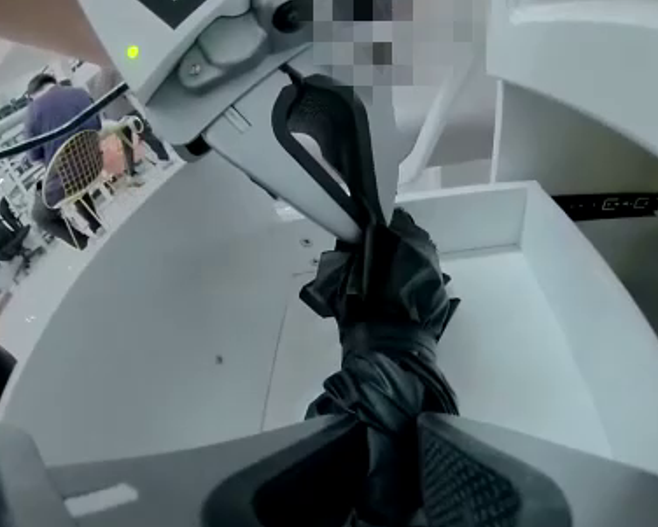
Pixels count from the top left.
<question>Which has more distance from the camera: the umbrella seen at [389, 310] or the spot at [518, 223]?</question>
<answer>spot at [518, 223]</answer>
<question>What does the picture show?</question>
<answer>A robot gripper holds a bundled black item with a loop at the top, over a white tray-like surface, with people in the background.</answer>
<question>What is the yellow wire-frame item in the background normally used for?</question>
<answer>It is a chair, used for sitting on.</answer>
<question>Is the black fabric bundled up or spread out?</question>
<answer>It is bundled up.</answer>
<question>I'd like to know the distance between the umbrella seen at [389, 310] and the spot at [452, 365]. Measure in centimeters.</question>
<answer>12.8</answer>
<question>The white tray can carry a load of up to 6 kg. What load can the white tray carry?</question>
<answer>Up to 6 kg.</answer>
